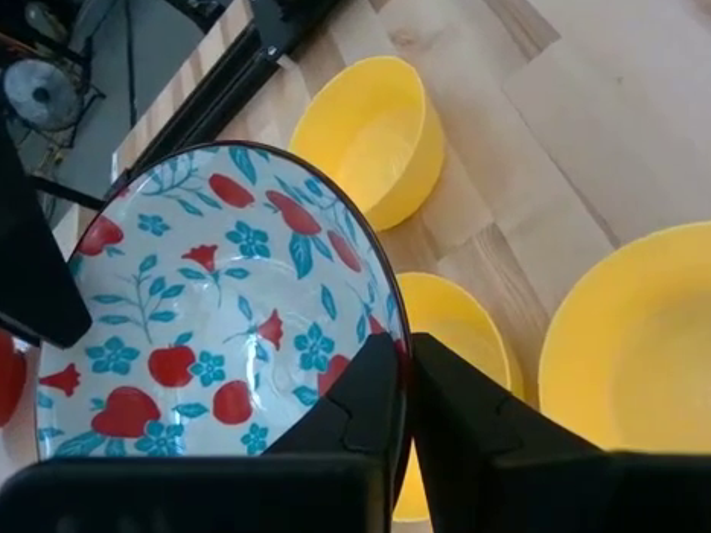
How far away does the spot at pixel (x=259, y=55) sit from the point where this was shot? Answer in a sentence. Seen from the camera, the spot at pixel (x=259, y=55) lies at a depth of 494 millimeters.
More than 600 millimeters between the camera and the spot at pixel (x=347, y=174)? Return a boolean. false
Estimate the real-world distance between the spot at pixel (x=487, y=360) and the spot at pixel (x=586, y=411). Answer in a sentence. The distance from the spot at pixel (x=487, y=360) to the spot at pixel (x=586, y=411) is 60 millimeters.
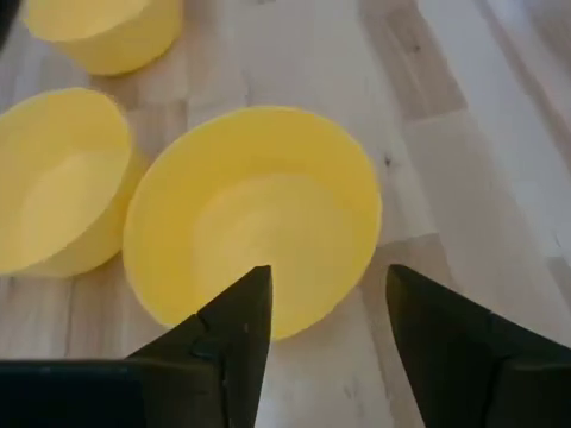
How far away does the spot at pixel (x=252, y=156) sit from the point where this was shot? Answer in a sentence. Seen from the camera, the spot at pixel (x=252, y=156) lies at a depth of 218 millimeters.
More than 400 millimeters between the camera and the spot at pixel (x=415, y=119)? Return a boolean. false
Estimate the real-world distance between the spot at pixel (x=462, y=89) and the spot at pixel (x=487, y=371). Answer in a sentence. The distance from the spot at pixel (x=462, y=89) to the spot at pixel (x=487, y=371) is 217 millimeters.
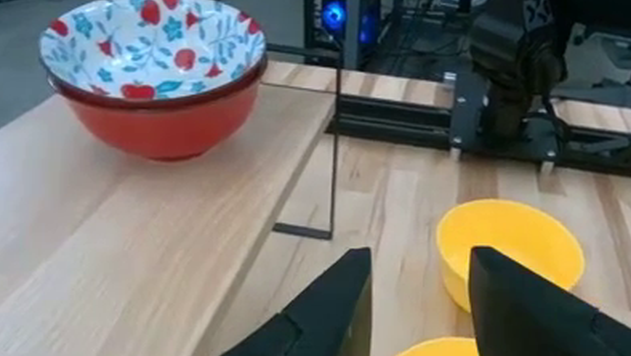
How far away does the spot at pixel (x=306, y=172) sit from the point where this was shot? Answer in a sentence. Seen from the camera, the spot at pixel (x=306, y=172) lies at a depth of 579 millimeters.
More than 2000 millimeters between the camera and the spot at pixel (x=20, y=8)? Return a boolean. true
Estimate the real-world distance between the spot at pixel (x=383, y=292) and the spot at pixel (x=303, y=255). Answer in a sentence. The distance from the spot at pixel (x=383, y=292) to the spot at pixel (x=303, y=255) is 82 millimeters.
